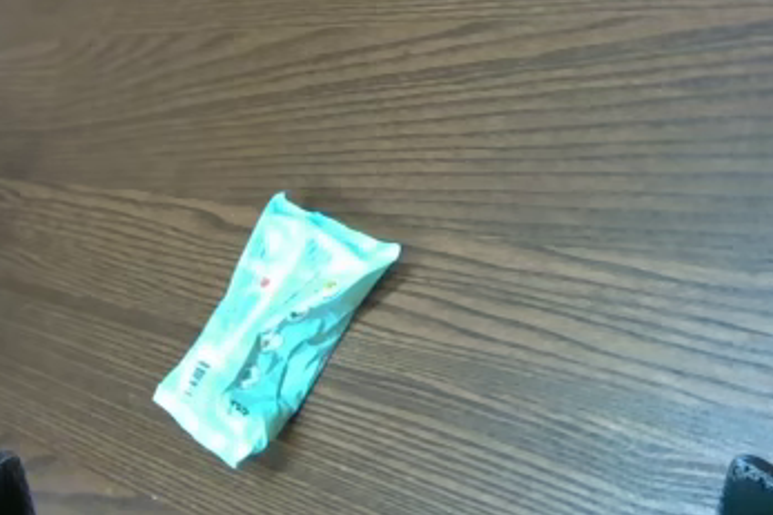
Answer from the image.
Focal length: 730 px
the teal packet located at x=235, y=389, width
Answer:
roughly 5.6cm
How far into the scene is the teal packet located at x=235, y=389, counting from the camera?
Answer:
roughly 32.4cm
